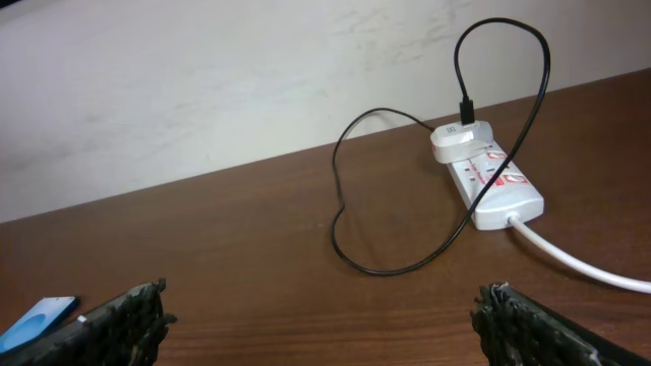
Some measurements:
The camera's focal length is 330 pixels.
Before I go further, how long is the plug at x=462, y=141?
Answer: ~6.8 cm
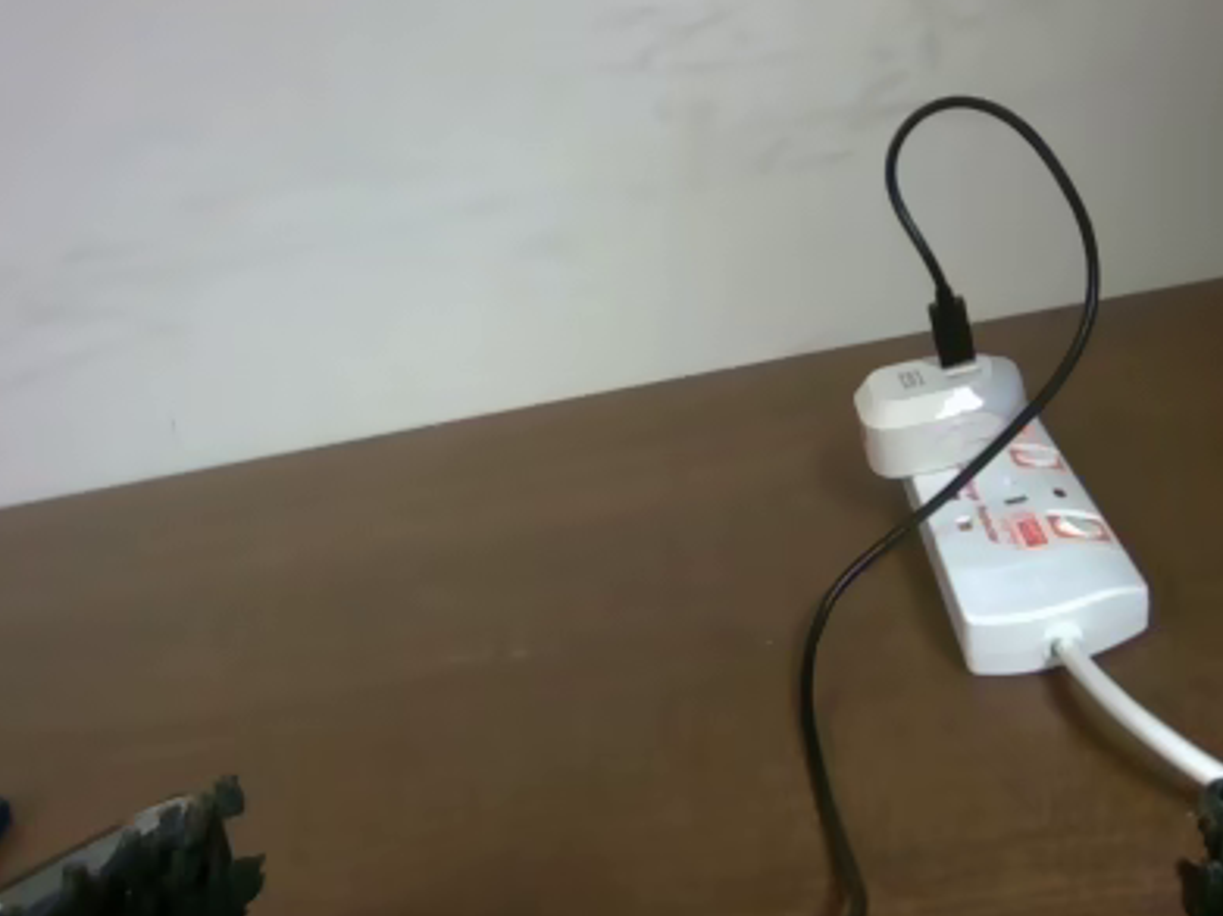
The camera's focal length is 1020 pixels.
Before I go further, how long is the white adapter at x=939, y=411?
Answer: ~6.8 cm
